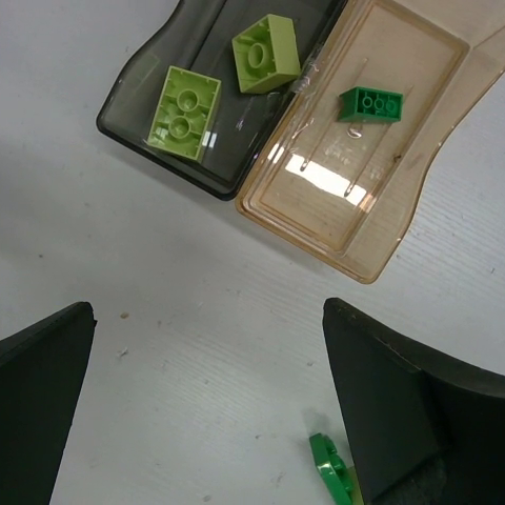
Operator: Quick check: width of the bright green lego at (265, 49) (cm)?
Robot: 3.8 centimeters wide.
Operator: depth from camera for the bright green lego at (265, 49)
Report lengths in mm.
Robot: 227 millimeters from the camera.
